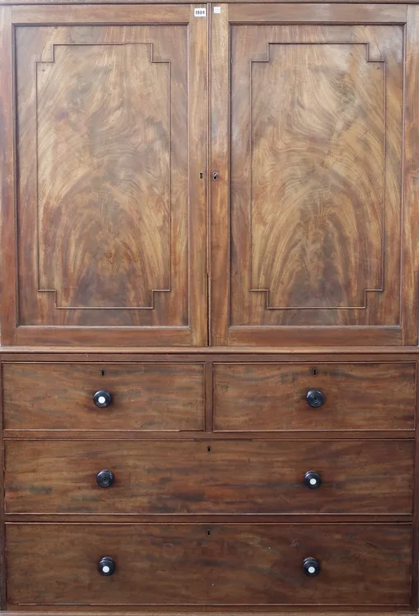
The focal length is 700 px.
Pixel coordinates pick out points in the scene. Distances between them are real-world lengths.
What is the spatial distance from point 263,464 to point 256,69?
117 centimetres

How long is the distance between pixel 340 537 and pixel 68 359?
0.98 metres

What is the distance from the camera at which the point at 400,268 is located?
2.08 m

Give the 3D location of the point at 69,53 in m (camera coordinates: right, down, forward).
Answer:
(-0.40, -0.73, 2.02)

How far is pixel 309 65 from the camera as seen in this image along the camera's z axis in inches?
79.5

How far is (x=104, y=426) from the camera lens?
2106 millimetres

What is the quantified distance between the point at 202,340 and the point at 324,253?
445 mm

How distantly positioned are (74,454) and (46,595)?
17.6 inches

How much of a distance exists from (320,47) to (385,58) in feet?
0.62

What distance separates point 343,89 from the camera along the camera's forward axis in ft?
6.64

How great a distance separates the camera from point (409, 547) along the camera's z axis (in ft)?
6.97

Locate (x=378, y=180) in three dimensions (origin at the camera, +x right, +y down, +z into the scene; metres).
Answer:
(0.50, -0.38, 2.05)

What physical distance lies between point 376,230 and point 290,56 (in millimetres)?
565

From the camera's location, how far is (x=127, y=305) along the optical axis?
2101mm

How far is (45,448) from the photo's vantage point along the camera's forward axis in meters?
2.11

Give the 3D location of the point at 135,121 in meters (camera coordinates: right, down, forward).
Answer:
(-0.21, -0.54, 2.04)

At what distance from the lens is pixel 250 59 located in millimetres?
2008

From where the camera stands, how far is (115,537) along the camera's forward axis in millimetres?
2130
